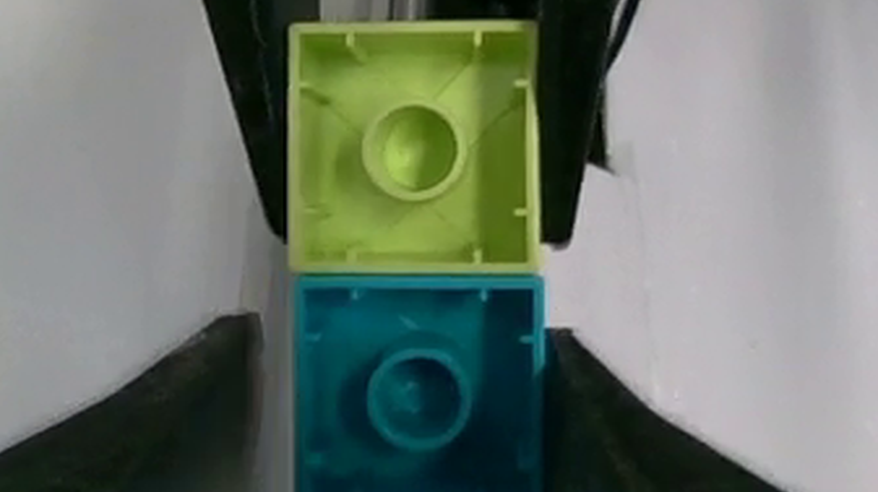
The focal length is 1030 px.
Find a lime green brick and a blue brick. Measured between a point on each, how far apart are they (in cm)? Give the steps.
Lime green brick: pixel (415, 144), depth ≈ 13.6 cm
Blue brick: pixel (420, 368), depth ≈ 13.3 cm
Difference across the image ≈ 2.9 cm
Depth difference = 13.6 − 13.3 = 0.3 cm
Straight-line distance = √(difference across the image² + depth difference²) = √(2.9² + 0.3²) = 2.9 cm
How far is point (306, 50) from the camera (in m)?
0.13
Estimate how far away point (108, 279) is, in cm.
41.9
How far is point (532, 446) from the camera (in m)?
0.13
